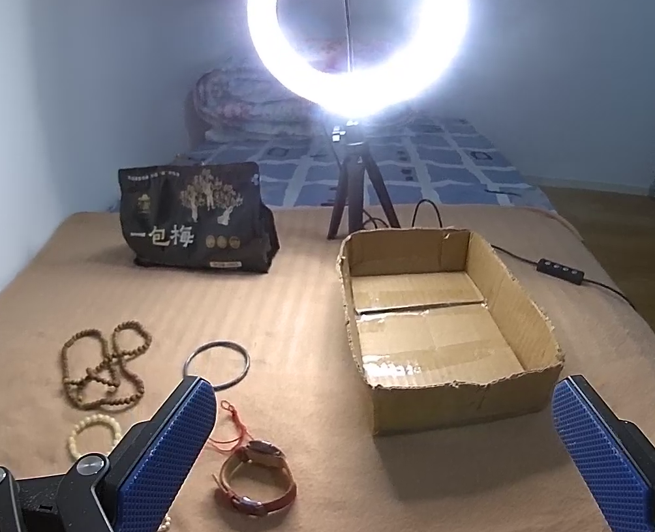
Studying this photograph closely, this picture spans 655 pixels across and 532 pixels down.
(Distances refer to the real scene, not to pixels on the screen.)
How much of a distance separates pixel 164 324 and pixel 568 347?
465mm

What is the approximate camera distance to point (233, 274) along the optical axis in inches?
21.47

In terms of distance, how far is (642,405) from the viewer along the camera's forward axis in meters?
0.285

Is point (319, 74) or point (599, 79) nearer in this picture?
point (319, 74)

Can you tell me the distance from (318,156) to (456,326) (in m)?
0.758

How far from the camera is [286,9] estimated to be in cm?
42.3

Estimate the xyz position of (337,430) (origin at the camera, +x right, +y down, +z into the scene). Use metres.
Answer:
(0.006, 0.139, 0.319)

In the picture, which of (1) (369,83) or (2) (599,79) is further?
(2) (599,79)

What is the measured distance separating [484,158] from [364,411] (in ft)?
3.060

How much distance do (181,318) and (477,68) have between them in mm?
1594

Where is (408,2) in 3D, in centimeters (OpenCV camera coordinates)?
(8.2, -30.0, 37.9)

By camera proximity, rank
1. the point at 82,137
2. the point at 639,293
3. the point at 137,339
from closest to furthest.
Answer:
1. the point at 137,339
2. the point at 82,137
3. the point at 639,293

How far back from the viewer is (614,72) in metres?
1.361

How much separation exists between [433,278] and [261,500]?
34.2cm

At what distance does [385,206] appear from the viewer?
554mm

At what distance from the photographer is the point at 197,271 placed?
21.81 inches

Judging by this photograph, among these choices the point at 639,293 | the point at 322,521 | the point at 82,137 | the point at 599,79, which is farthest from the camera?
the point at 599,79

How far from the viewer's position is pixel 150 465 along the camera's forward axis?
0.075 meters

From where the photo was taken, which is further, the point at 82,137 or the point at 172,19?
the point at 172,19

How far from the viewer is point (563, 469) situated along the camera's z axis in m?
0.253

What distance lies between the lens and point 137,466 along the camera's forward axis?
0.072 meters

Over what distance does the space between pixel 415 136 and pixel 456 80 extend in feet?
1.775

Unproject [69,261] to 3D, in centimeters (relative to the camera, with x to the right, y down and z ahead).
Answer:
(-45.3, -0.7, 59.6)
